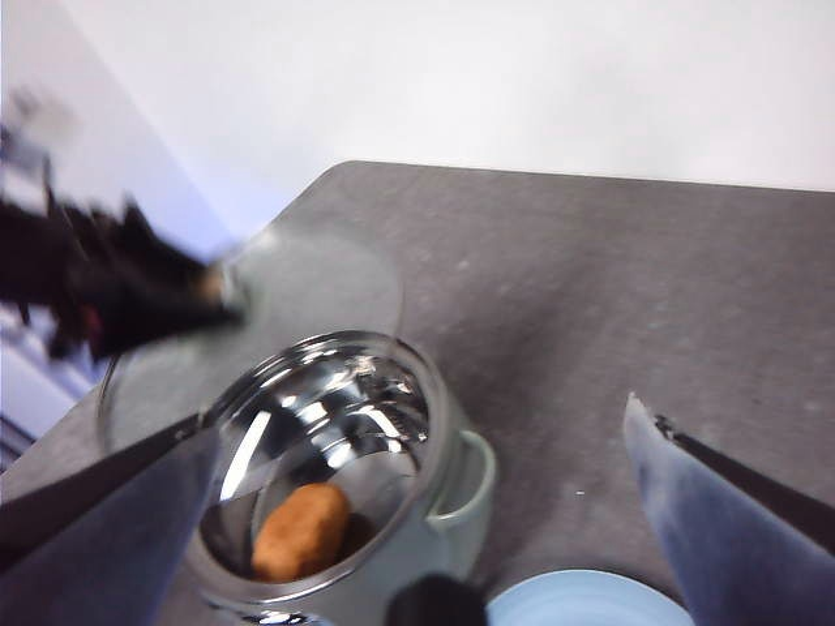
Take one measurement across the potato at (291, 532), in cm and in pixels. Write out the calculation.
Physical size ≈ 6.6 cm
Endpoints: (258, 532), (345, 532)
Size in the image = 345 − 258 = 87 px
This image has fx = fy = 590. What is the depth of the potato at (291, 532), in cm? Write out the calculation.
Distance from the camera = focal length × physical size / size in the image = 590 × 6.6 / 87 = 44.8 cm
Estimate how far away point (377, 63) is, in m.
0.88
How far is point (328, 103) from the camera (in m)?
1.01
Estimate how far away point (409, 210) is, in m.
0.90
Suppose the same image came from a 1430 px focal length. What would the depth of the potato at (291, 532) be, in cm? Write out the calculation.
Distance from the camera = focal length × physical size / size in the image = 1430 × 6.6 / 87 = 108.5 cm
